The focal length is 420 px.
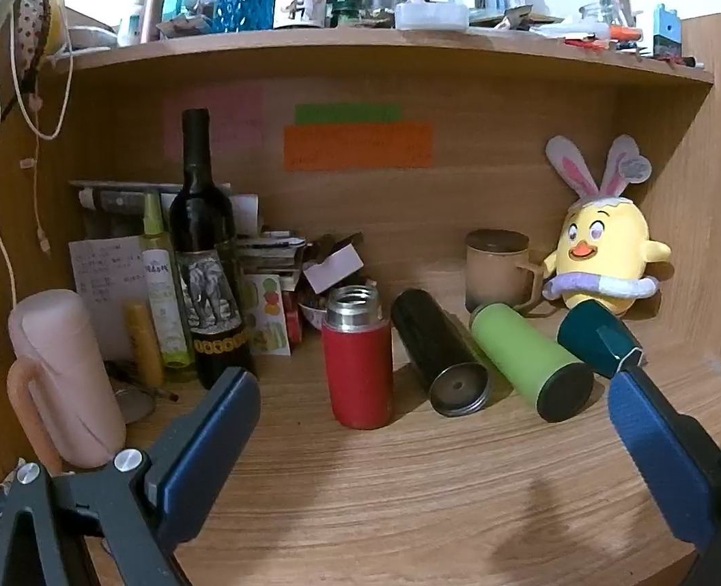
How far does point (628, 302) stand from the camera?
0.500 m

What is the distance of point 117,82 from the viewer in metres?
0.392

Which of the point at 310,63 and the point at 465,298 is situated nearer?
the point at 310,63

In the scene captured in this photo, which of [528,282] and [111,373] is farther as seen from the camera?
[528,282]

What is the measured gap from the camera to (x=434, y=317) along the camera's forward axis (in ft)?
1.547

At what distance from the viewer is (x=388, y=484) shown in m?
0.319

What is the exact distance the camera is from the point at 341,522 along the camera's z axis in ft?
0.935

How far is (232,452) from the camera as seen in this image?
96 millimetres

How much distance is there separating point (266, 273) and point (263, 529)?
294mm

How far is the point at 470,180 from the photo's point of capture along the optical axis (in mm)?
589

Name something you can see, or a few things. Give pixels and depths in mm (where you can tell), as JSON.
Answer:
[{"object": "black cup", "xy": [438, 360], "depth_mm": 396}, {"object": "yellow chick plush", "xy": [606, 255], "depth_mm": 496}, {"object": "pink cup", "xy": [70, 377]}, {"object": "beige mug", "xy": [496, 268], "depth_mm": 544}, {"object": "dark teal cup", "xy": [599, 339], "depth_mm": 407}, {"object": "green cup", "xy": [530, 360], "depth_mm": 377}]

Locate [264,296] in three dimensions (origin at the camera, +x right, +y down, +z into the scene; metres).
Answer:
(-0.116, 0.006, 0.500)

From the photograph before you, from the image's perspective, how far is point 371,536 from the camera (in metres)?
0.269

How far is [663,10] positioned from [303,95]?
51.6cm

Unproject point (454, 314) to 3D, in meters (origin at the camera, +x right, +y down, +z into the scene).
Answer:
(0.138, 0.033, 0.612)

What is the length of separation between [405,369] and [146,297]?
12.31 inches

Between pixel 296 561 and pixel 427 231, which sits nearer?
pixel 296 561

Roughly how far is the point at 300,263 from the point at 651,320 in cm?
51.8
